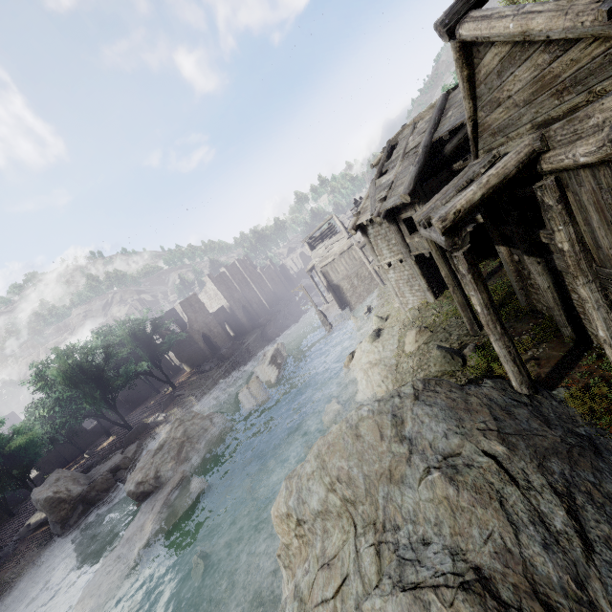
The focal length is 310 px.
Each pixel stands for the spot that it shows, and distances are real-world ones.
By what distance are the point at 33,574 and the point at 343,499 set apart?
81.1 ft

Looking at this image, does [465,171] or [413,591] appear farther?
[465,171]

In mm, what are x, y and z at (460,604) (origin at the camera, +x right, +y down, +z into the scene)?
(1950, 3773, 3863)

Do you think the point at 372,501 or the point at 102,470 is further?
the point at 102,470

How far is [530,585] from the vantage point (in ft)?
12.9

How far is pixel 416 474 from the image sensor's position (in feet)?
19.6

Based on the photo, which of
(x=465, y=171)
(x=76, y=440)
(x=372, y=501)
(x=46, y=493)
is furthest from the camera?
(x=76, y=440)

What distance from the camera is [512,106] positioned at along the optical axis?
20.1ft

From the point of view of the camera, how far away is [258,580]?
10.8 meters

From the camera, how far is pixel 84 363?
3139 centimetres

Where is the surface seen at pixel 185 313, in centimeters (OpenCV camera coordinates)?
(-1853, 110, 4688)

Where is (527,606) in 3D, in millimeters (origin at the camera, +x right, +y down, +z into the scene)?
(2686, 3649, 3713)

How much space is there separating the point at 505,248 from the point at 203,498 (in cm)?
1983

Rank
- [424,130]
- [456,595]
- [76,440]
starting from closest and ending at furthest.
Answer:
[456,595] < [424,130] < [76,440]

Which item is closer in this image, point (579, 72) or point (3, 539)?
point (579, 72)

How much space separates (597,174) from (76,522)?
32077 millimetres

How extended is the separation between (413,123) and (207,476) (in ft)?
78.0

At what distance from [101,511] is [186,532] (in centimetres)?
1176

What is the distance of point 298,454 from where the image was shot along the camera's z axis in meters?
15.9

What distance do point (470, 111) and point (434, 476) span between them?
8286mm

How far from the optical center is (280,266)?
75.9 meters

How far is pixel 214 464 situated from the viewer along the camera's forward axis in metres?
21.4

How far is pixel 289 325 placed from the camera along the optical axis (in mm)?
48844
